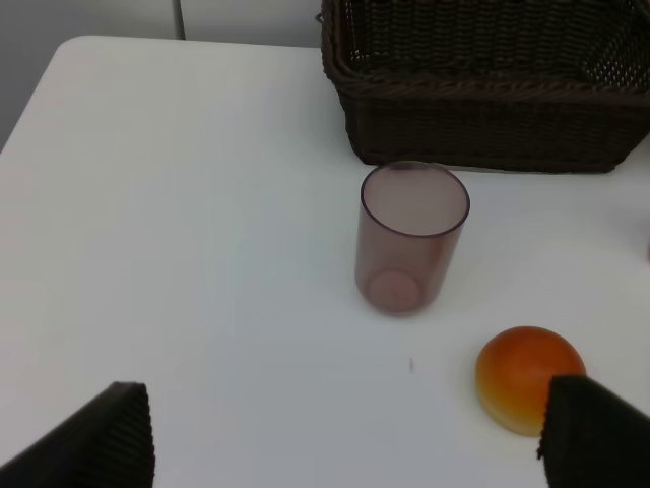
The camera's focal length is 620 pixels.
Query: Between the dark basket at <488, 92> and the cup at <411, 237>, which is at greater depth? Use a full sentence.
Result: Depth comparison of the dark basket at <488, 92> and the cup at <411, 237>: the farther is the dark basket.
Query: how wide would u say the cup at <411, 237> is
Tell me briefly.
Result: The cup at <411, 237> measures 6.5 cm across.
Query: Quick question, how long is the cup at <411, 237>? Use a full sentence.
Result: A ruler laid along the cup at <411, 237> would read about 11.0 cm.
